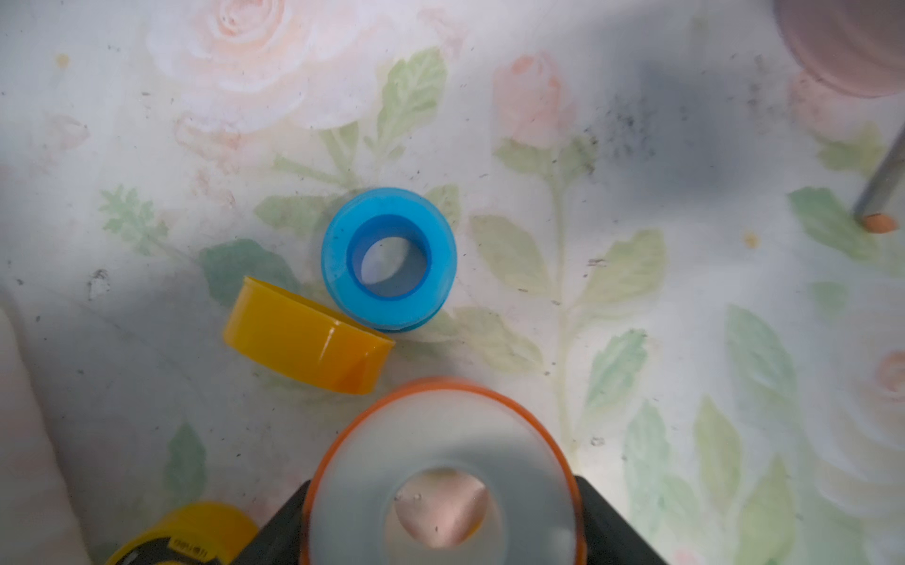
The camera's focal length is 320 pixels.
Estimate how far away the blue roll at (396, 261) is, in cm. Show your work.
Real span ≈ 5.4 cm
Edges: (326, 232), (452, 285)
Span in pixels = √((452 − 326)² + (285 − 232)²) = 137 px
Depth = focal length × real span / span in pixels = 320 × 5.4 / 137 = 12.6 cm
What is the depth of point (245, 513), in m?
0.132
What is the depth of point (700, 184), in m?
0.161
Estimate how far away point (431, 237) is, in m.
0.127
